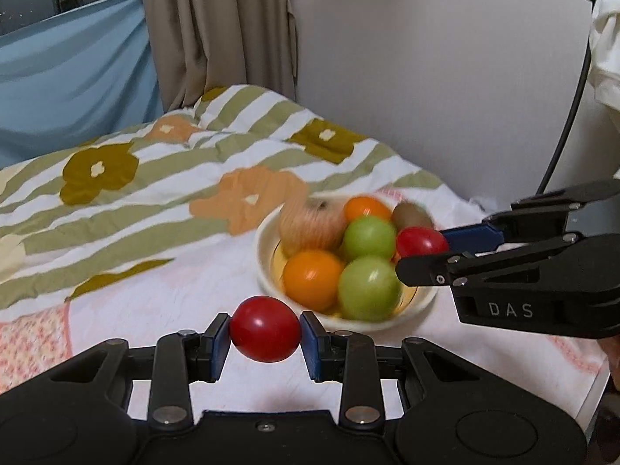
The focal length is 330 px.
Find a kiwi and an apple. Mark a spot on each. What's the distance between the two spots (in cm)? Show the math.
Kiwi: pixel (407, 214), depth ~ 30.8 cm
Apple: pixel (370, 285), depth ~ 24.1 cm
Gap in the image plane ~ 8.9 cm
Depth gap = 30.8 - 24.1 = 6.7 cm
Straight-line distance = sqrt(gap in the image plane**2 + depth gap**2) = sqrt(8.9**2 + 6.7**2) = 11.1 cm
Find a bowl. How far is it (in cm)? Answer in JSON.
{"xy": [270, 257], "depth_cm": 34.7}
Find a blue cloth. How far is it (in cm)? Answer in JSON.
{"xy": [73, 77], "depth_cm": 105.4}
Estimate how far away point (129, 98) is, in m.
1.250
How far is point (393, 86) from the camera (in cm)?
96.7
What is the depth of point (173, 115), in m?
1.142
